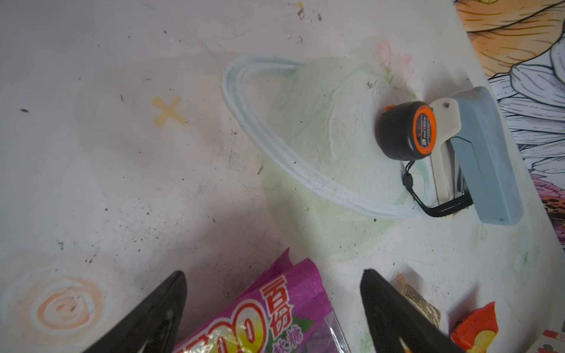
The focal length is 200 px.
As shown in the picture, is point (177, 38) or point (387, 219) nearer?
point (177, 38)

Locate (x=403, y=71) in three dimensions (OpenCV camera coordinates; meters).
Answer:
(0.150, -0.107, 0.231)

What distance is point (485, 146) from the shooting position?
0.208 meters

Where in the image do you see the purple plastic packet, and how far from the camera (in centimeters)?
(275, 312), 11.9 centimeters

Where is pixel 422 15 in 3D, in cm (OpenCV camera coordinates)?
(17.9, -17.5, 24.0)

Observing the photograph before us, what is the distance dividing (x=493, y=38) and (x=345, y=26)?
26.5 centimetres

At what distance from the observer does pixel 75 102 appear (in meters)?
0.122

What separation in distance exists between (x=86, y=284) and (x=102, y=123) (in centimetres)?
9.7

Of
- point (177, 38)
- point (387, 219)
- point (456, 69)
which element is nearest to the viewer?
point (177, 38)

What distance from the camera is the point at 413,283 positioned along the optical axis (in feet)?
0.843

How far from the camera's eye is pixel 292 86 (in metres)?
0.177

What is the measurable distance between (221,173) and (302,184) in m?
0.074

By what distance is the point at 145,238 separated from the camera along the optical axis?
0.139 m

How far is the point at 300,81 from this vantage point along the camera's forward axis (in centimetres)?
18.0

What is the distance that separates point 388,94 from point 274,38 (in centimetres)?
14.1

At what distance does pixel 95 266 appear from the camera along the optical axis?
129mm

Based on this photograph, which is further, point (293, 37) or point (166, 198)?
point (293, 37)

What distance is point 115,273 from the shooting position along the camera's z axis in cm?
13.3
